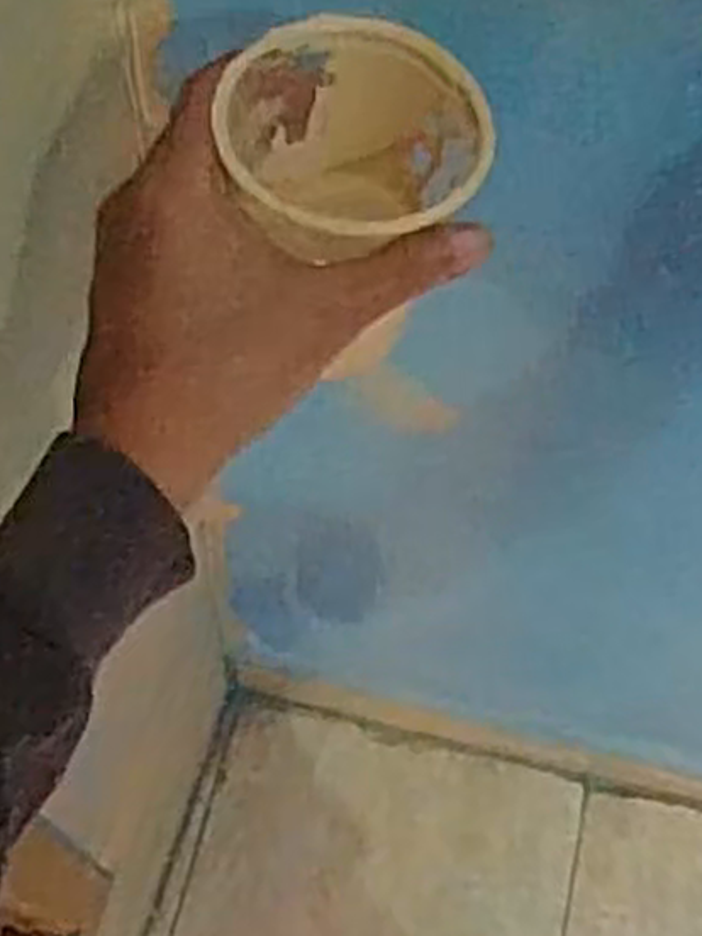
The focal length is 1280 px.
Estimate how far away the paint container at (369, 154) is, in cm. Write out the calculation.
Edge pixels: (212, 135), (494, 135)
Actual span ≈ 9.6 cm
Apparent span = 494 − 212 = 282 px
Depth = focal length × actual span / apparent span = 1280 × 9.6 / 282 = 43.6 cm
